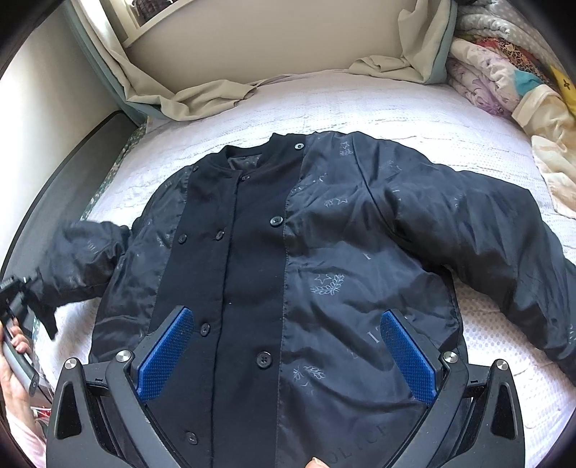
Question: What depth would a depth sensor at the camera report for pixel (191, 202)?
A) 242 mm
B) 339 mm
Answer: B)

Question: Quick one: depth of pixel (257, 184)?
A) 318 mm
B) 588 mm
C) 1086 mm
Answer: A)

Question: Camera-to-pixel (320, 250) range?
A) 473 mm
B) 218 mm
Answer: B)

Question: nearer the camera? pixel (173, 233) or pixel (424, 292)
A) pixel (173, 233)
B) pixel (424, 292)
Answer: B)

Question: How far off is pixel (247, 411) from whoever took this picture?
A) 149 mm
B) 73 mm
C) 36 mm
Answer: A)

